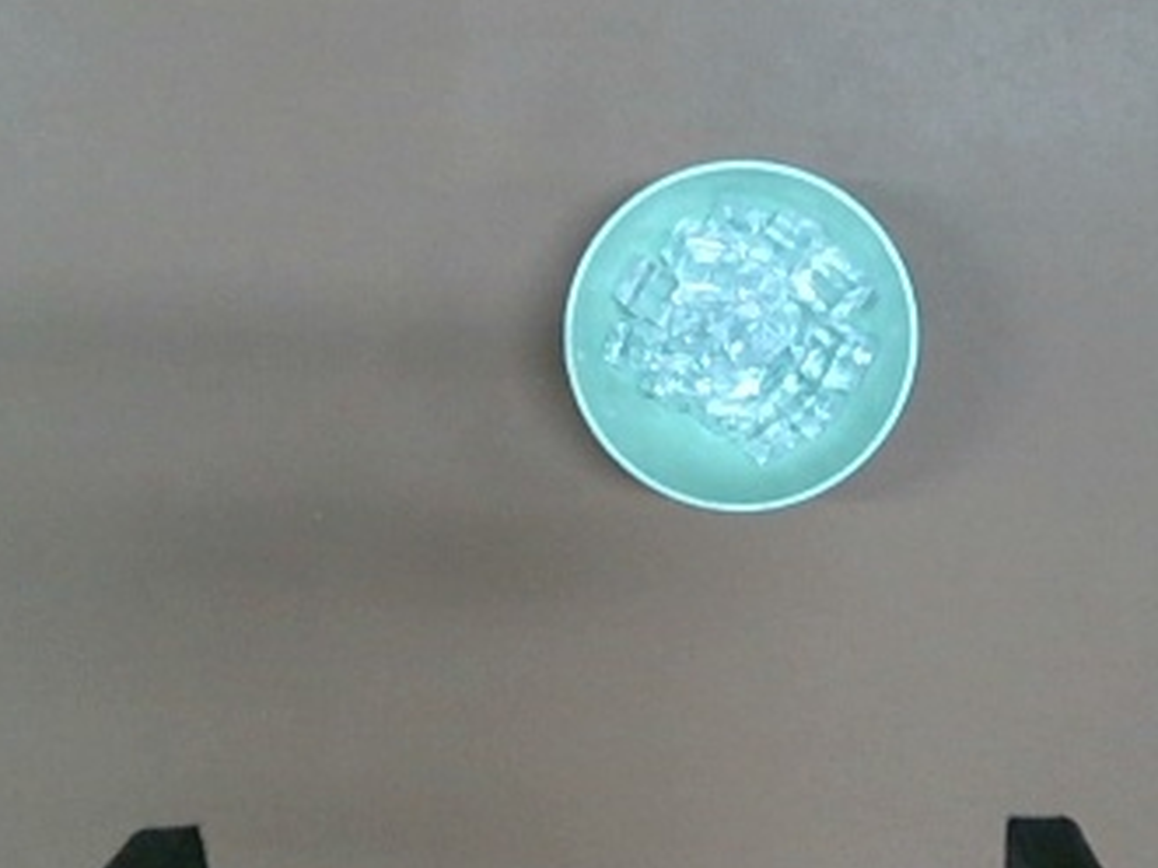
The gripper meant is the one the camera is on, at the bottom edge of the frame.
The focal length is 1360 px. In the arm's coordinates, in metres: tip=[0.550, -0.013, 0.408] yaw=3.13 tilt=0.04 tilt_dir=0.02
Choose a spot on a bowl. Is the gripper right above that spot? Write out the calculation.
Bowl: at (655, 442)
Going straight down, the gripper lands at: (697, 386)
Offset right in the image: about -0.018 m
Offset up in the image: about -0.022 m
Image right, in the arm's axes = (cos(yaw), sin(yaw)) = (cos(3.13), sin(3.13)) = (-1.000, 0.012)
Image up, in the arm's axes = (-sin(yaw), cos(yaw)) = (-0.012, -1.000)
Move = offset right * image right + offset up * image up = -0.018 * (-1.000, 0.012) + (-0.022) * (-0.012, -1.000) = (0.018, 0.022) m
New position = tip + move = (0.550, -0.013) + (0.018, 0.022) = (0.568, 0.009) m
Length of the move = sqrt(0.018^2 + 0.022^2) = 0.028 m
Lined up (within 0.02 m)? 0.028 >= 0.02, so no
